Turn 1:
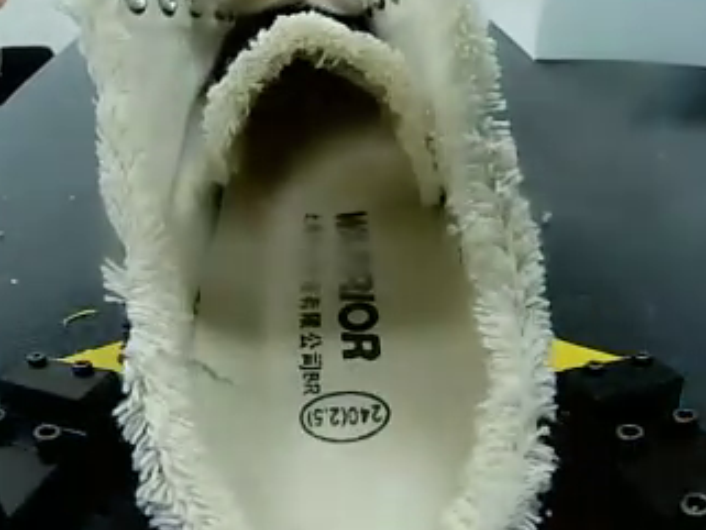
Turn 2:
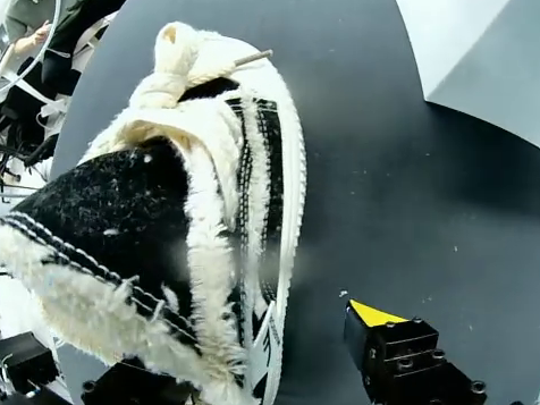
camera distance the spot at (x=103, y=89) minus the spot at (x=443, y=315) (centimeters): 6.3
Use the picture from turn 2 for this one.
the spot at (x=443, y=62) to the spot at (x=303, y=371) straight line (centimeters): 23.4
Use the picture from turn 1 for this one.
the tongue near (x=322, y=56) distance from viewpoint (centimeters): 9.0
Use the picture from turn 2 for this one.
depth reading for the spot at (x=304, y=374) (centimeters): 13.2
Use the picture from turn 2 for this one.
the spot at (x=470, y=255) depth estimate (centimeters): 12.6
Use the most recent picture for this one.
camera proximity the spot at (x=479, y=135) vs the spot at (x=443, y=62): spot at (x=443, y=62)
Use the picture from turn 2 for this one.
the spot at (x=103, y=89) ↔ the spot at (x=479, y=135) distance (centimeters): 35.4
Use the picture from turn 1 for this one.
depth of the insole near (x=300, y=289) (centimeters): 10.8
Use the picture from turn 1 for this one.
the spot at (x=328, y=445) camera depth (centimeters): 8.5
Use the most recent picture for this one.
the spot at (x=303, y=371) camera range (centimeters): 13.2
